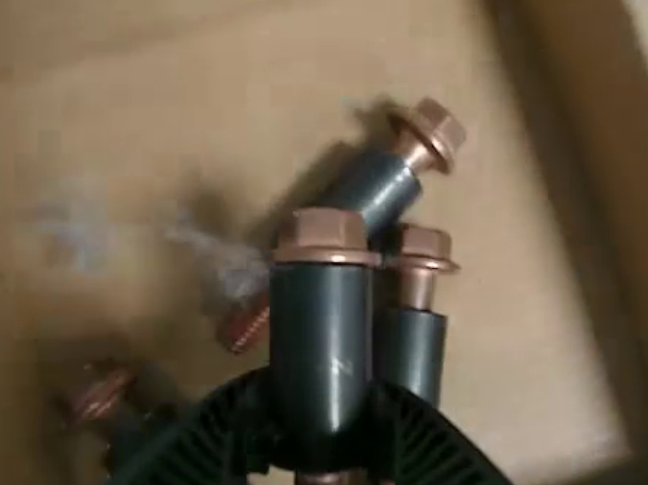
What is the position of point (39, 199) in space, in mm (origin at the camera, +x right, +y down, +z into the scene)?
(-75, -11, 179)

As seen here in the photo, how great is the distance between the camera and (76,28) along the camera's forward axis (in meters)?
0.18

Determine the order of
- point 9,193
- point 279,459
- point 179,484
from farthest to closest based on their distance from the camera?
point 9,193 > point 279,459 > point 179,484

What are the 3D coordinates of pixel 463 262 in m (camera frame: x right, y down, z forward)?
(0.038, 0.006, 0.176)

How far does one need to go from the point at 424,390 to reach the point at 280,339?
0.06 m

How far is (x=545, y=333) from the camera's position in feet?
0.56

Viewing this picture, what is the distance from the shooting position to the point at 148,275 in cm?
17.5

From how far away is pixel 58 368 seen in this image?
17.2 centimetres

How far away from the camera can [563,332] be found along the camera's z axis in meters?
0.17

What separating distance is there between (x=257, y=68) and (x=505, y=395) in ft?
0.37

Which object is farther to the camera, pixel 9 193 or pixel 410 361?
pixel 9 193

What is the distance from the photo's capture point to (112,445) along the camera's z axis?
165mm

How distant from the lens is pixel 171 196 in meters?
0.18

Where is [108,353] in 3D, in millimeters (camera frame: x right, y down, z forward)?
(-56, 29, 173)

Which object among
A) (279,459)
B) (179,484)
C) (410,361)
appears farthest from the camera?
(410,361)

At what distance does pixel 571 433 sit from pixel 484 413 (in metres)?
0.02

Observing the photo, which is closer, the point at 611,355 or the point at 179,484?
the point at 179,484

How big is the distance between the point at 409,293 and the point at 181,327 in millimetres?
60

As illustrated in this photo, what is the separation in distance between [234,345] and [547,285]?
8.5cm

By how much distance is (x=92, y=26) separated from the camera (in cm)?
18.0

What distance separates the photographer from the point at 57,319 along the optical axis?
17.2 centimetres

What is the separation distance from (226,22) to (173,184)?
50 mm

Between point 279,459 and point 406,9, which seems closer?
point 279,459
